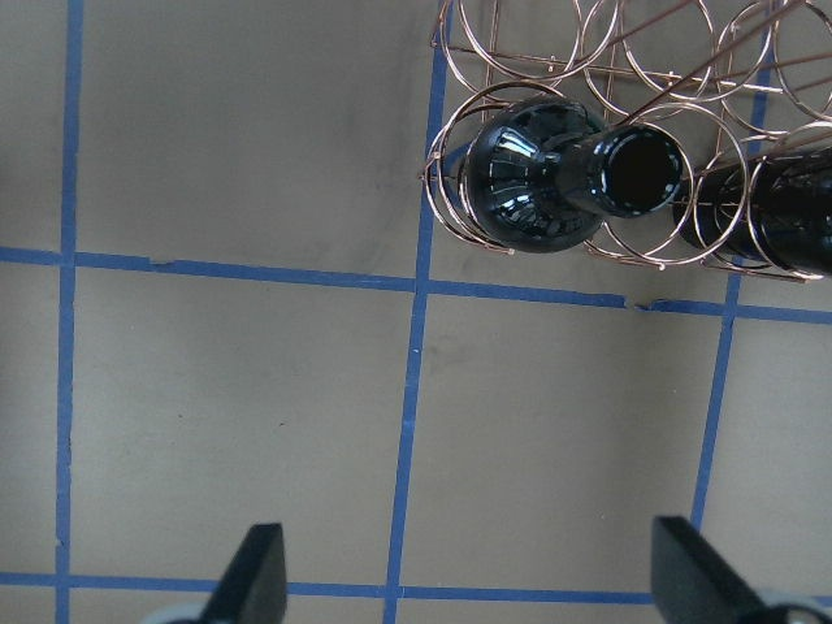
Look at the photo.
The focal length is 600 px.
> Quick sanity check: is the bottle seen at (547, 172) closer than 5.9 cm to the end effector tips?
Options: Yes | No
No
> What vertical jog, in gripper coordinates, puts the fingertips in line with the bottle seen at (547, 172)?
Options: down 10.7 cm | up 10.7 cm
up 10.7 cm
